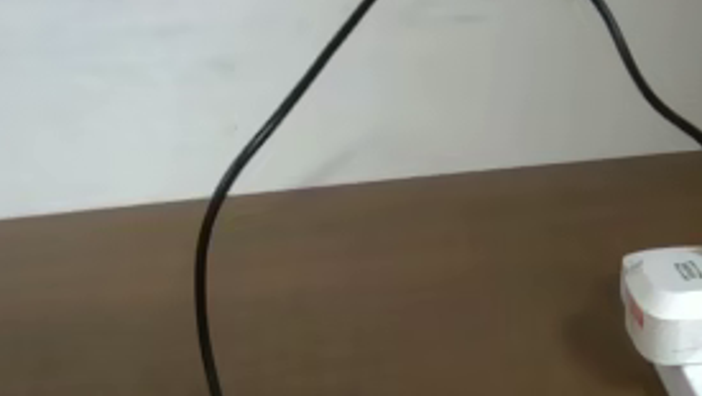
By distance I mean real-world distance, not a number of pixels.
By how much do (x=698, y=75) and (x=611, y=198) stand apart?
12.2 cm

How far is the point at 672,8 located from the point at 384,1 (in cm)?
20.1

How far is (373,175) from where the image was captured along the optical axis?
628 mm

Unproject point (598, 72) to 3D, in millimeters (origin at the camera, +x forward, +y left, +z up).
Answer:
(597, -178, 88)

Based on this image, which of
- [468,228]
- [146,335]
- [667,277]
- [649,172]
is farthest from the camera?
[649,172]

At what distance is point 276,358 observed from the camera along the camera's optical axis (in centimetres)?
42.9

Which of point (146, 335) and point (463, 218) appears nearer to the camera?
point (146, 335)

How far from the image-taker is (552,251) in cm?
50.0

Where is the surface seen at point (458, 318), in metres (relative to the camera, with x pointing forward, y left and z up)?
(0.446, -0.059, -0.066)

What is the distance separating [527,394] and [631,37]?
314mm

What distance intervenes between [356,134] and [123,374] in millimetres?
260

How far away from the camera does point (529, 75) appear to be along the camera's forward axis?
59.8cm

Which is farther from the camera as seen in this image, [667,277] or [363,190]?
[363,190]

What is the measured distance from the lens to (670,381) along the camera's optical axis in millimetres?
352

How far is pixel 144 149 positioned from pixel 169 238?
7.9 centimetres

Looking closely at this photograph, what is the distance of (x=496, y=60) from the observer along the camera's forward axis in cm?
59.4

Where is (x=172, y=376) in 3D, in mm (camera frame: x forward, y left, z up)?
(425, 91, -93)

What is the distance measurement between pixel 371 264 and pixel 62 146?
257mm

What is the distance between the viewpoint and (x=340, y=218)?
57.4 cm

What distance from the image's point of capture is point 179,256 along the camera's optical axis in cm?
55.2

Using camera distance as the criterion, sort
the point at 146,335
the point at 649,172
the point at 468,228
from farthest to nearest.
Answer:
the point at 649,172 → the point at 468,228 → the point at 146,335

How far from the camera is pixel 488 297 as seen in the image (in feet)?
1.51

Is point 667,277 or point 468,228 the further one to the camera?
point 468,228
